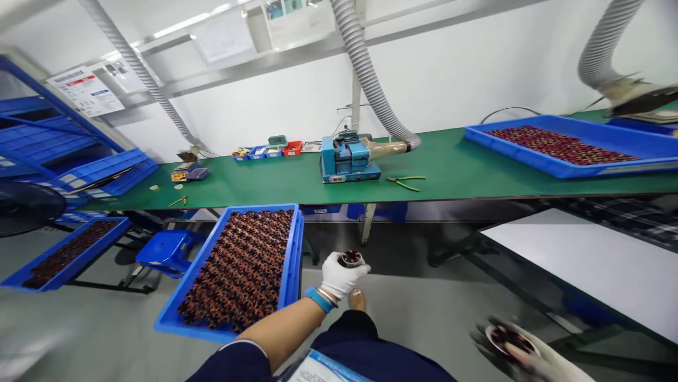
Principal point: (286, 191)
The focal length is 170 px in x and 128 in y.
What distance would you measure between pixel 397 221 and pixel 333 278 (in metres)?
1.160

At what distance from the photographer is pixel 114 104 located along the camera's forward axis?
109.2 centimetres

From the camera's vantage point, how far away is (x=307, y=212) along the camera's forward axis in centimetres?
135.0

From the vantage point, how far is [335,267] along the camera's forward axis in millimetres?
396

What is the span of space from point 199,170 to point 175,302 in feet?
3.548

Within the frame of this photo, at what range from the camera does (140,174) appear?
5.134 ft

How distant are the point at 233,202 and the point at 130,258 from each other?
1.459 metres

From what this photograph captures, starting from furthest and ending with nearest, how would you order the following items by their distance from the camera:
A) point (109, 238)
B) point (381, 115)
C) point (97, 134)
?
point (97, 134) → point (109, 238) → point (381, 115)

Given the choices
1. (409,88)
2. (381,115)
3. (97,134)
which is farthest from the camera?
(409,88)

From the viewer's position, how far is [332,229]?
1.574 m

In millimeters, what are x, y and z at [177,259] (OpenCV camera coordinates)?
(-768, 634, 1184)

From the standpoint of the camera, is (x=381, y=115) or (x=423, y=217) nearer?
(x=381, y=115)

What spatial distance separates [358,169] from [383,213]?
2.169 ft

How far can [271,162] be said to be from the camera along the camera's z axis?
4.303 ft

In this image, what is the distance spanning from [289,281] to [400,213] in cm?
110.1

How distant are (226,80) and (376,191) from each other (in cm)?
129.1

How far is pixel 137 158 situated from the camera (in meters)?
1.520

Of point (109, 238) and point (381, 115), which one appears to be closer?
point (381, 115)

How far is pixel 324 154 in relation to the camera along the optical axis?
0.771m

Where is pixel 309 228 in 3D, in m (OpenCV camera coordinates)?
(0.213, 0.452, 1.549)

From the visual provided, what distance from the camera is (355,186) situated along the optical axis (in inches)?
35.82

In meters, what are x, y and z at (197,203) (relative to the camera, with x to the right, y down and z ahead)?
(-0.757, 0.133, 1.418)

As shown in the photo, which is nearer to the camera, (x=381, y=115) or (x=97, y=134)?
(x=381, y=115)
